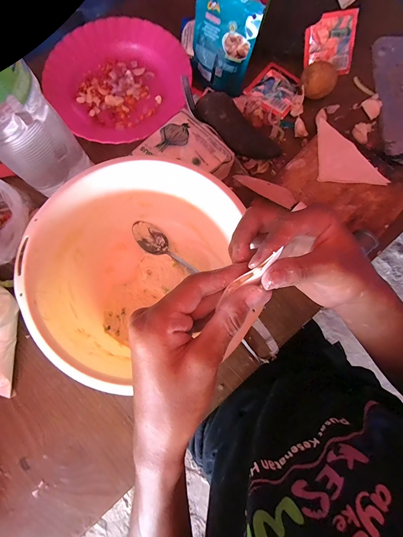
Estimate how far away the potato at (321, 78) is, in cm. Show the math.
Edges: (319, 60), (319, 99)
True span ≈ 5.9 cm
Span in pixels = 99 − 60 = 39 px
Focal length ≈ 260 px
Depth = focal length × true span / span in pixels = 260 × 5.9 / 39 = 39.3 cm
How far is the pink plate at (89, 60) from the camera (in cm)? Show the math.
Edges: (41, 80), (191, 80)
True span ≈ 23.1 cm
Span in pixels = 191 − 41 = 150 px
Depth = focal length × true span / span in pixels = 260 × 23.1 / 150 = 40.0 cm
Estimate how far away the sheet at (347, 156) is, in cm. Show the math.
Edges: (319, 118), (386, 185)
True span ≈ 13.9 cm
Span in pixels = √((386 − 319)² + (185 − 118)²) = 95 px
Depth = focal length × true span / span in pixels = 260 × 13.9 / 95 = 38.0 cm
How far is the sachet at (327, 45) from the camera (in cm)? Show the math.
Edges: (340, 10), (340, 75)
True span ≈ 10.1 cm
Span in pixels = 75 − 10 = 65 px
Depth = focal length × true span / span in pixels = 260 × 10.1 / 65 = 40.4 cm
